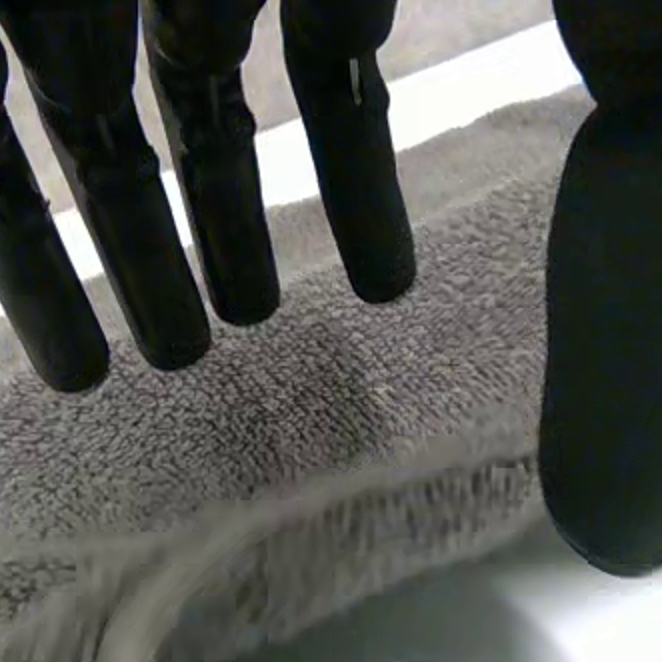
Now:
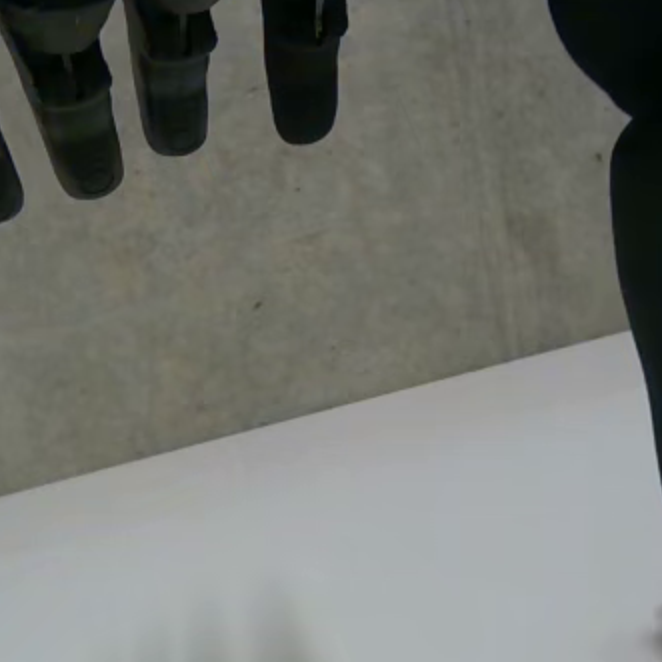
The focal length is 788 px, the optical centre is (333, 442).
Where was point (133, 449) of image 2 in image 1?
out of view
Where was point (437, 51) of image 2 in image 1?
out of view
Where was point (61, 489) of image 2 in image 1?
out of view
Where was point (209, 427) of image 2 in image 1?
out of view
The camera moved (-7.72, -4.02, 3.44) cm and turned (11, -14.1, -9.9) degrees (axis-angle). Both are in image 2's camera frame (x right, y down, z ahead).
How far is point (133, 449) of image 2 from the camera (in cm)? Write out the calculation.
In image 1: out of view, so can't triangulate
Estimated depth ≈ 65.8 cm
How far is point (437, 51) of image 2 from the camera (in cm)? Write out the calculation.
In image 1: out of view, so can't triangulate
Estimated depth ≈ 61.4 cm
